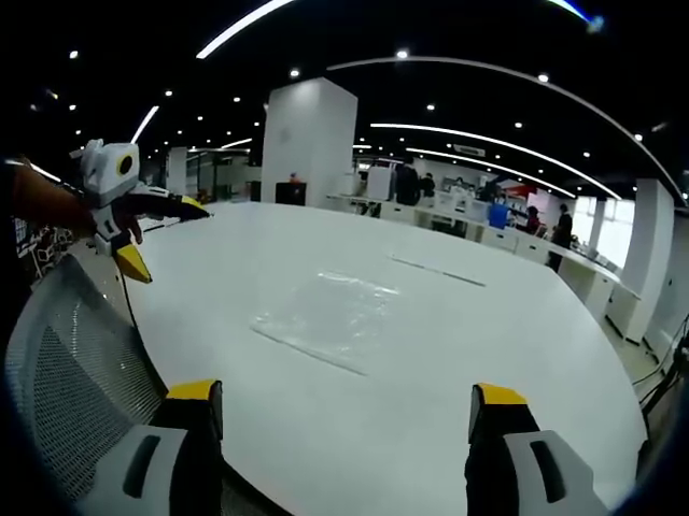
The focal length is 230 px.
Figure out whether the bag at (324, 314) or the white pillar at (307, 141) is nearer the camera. the bag
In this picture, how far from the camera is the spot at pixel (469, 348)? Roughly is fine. 11 inches
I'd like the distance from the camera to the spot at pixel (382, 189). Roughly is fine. 94 inches
